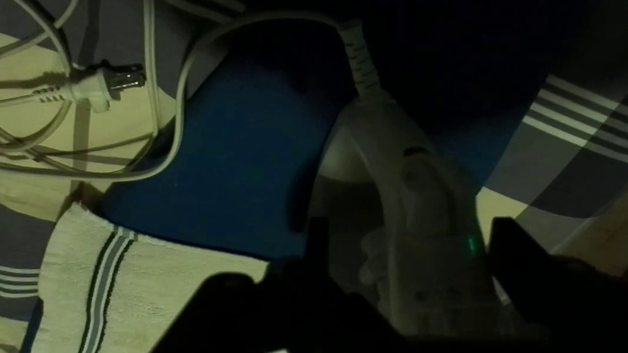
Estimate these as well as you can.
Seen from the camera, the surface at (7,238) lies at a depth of 36.1 cm.
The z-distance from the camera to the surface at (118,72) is 26.8 cm.
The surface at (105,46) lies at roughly 25.9 cm from the camera.
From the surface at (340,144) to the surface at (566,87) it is 15.8 cm.
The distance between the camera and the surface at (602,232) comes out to 137.5 cm.
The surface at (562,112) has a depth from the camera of 29.2 cm.
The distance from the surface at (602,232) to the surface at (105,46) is 156.0 cm.
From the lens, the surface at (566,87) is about 28.2 cm away.
